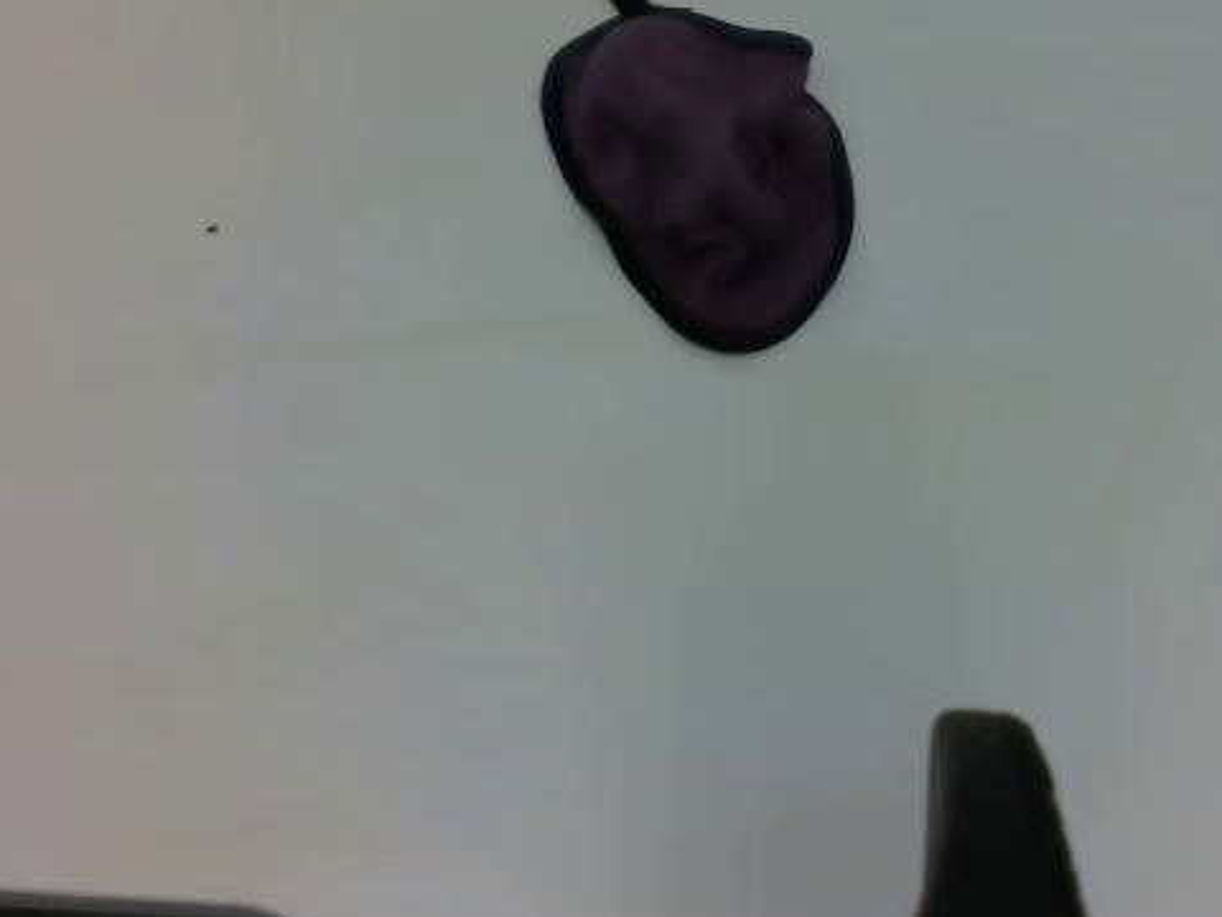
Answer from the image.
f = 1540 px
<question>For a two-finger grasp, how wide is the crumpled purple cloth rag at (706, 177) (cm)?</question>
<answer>14 cm</answer>
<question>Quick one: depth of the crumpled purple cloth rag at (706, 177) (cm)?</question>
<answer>58 cm</answer>
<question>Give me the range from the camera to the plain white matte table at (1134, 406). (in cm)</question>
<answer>58 cm</answer>
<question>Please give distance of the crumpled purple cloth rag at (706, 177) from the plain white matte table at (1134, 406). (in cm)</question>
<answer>18 cm</answer>
